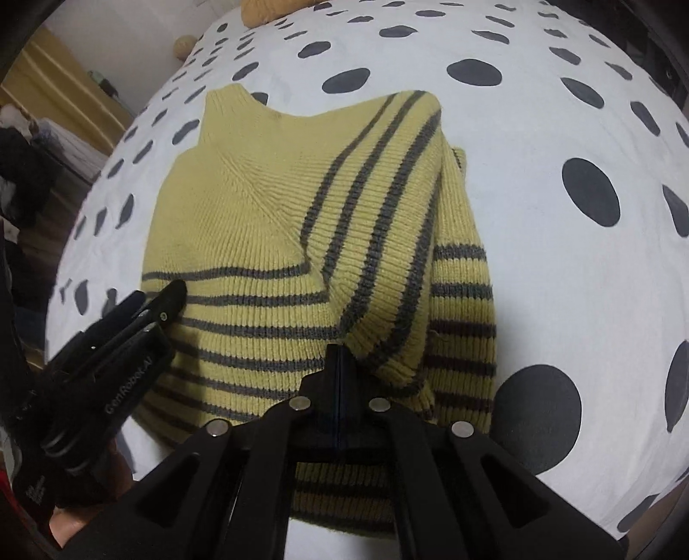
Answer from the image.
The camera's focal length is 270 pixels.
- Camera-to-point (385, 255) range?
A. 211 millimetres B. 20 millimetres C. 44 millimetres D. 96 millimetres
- D.
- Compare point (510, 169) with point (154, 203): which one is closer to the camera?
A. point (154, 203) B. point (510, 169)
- B.
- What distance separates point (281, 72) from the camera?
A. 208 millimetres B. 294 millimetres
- B.
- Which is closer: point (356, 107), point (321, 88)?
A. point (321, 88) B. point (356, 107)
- B.
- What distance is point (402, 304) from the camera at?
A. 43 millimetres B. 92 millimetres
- B.
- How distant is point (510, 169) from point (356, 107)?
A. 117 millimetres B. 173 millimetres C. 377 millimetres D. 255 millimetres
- A.
